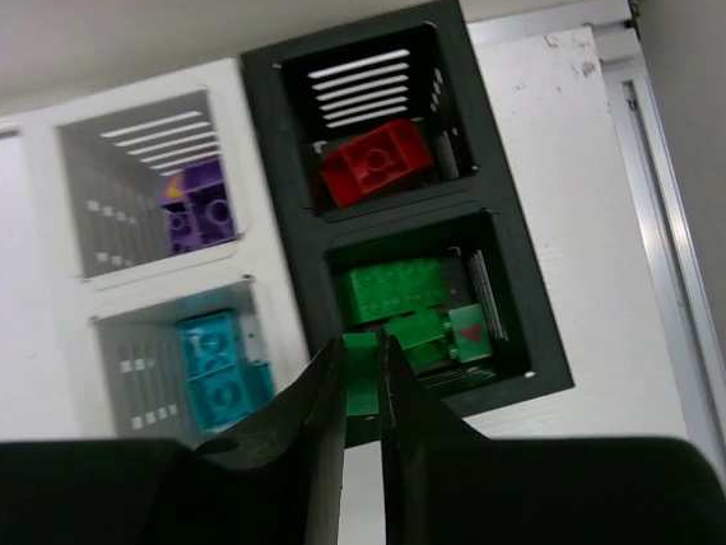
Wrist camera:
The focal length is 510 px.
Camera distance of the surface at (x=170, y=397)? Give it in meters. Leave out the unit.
0.278
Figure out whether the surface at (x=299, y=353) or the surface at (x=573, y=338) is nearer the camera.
surface at (x=299, y=353)
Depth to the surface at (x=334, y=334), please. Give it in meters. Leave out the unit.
0.220
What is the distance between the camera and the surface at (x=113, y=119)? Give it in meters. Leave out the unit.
0.243
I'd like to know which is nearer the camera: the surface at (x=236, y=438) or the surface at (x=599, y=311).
surface at (x=236, y=438)
